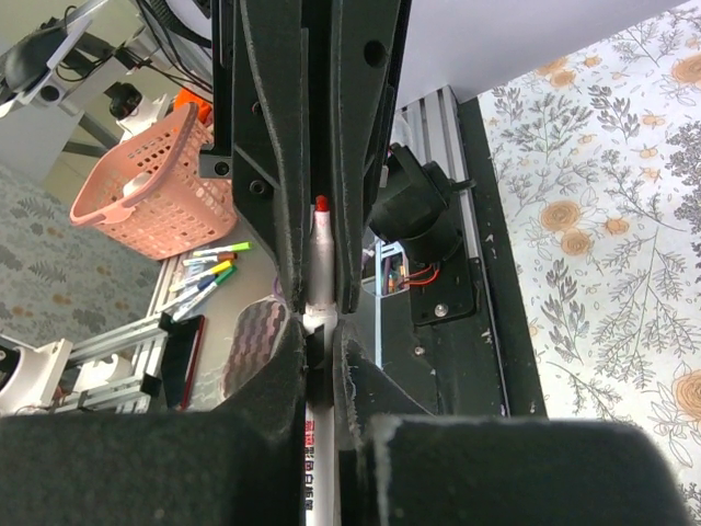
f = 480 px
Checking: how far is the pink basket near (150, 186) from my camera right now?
The distance between the lens and the pink basket near (150, 186) is 0.687 meters.

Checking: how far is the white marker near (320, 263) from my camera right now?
The distance between the lens and the white marker near (320, 263) is 0.131 meters.

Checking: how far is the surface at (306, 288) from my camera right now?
The distance between the lens and the surface at (306, 288) is 0.132 meters.

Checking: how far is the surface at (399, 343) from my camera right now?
The distance between the lens and the surface at (399, 343) is 0.521 meters.

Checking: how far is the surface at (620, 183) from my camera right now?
The distance between the lens and the surface at (620, 183) is 0.494 meters.

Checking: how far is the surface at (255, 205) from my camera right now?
The distance between the lens and the surface at (255, 205) is 0.180 meters.

